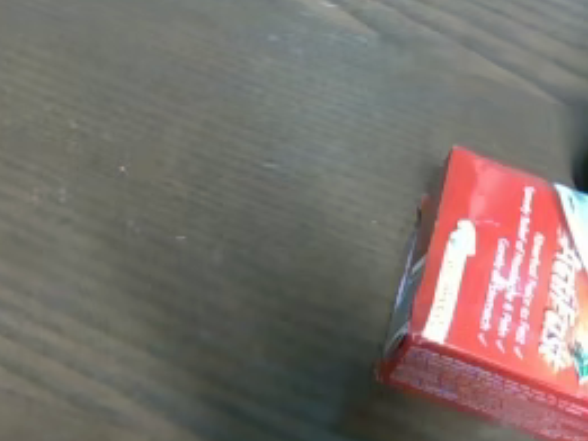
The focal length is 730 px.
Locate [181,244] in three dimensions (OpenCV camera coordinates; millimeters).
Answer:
(-34, 8, 225)

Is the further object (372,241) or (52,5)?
(52,5)

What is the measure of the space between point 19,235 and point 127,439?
0.07 meters

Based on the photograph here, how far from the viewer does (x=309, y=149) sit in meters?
0.26

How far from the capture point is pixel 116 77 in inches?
10.29

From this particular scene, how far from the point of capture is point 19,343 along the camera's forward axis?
0.20 meters

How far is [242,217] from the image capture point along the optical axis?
236 mm

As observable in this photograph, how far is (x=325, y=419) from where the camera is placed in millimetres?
200

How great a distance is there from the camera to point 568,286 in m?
0.20

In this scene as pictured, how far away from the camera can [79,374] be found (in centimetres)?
19.6

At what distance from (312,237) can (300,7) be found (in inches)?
4.34

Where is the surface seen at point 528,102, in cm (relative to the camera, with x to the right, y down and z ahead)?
(9.2, -4.6, 29.1)

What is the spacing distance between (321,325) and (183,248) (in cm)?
4.8

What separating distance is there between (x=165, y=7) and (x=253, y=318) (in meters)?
0.14

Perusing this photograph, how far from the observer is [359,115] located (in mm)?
271

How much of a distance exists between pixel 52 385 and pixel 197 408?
39mm

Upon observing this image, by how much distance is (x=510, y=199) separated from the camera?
215 millimetres

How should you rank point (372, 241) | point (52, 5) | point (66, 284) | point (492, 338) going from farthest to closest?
point (52, 5) → point (372, 241) → point (66, 284) → point (492, 338)

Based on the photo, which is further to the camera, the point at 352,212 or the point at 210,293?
the point at 352,212

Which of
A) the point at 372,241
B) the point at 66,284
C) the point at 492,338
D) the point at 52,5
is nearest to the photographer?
the point at 492,338

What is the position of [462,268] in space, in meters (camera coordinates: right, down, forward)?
(0.046, 0.013, 0.199)

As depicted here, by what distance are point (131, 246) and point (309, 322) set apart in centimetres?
5.9

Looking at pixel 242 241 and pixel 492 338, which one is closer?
pixel 492 338
